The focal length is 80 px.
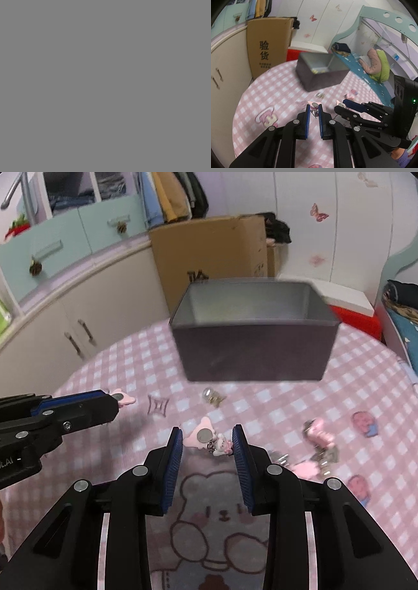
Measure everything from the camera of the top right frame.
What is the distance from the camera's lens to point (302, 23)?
1027 mm

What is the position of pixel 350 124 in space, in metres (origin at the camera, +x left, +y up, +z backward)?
(-0.057, -0.060, -0.110)

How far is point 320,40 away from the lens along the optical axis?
1.344 metres

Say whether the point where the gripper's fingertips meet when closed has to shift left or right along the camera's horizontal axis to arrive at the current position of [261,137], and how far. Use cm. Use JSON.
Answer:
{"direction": "left", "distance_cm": 4.7}

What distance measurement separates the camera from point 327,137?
66mm

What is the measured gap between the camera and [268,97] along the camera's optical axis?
0.166 m

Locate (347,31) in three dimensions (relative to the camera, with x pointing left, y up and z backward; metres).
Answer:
(-0.634, 1.076, -1.201)

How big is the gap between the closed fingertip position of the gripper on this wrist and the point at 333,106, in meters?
0.093

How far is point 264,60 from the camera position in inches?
28.17

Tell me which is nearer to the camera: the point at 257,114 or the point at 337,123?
the point at 337,123

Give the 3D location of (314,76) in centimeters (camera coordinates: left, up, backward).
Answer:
(0.2, 2.2, -17.1)

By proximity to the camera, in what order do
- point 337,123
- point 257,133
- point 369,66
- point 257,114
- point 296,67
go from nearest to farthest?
1. point 337,123
2. point 257,133
3. point 257,114
4. point 296,67
5. point 369,66

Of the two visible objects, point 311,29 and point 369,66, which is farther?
point 369,66

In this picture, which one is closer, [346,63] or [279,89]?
[279,89]

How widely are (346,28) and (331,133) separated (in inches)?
67.65

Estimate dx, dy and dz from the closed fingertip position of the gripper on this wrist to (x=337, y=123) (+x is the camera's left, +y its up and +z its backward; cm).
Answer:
(-2.4, -0.4, 5.5)

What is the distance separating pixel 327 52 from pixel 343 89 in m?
1.186

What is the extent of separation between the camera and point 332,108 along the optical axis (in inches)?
8.03

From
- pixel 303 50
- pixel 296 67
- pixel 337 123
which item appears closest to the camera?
pixel 337 123

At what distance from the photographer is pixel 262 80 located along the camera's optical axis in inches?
7.33

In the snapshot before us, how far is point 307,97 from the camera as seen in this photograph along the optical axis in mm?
202

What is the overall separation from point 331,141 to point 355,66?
1347 millimetres

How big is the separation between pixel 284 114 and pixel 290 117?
15mm

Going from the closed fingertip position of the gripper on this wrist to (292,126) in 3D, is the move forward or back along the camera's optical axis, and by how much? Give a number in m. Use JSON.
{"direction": "back", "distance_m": 0.060}

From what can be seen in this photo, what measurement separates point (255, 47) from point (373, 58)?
1.796m

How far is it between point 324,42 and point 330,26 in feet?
1.219

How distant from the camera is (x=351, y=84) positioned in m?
0.303
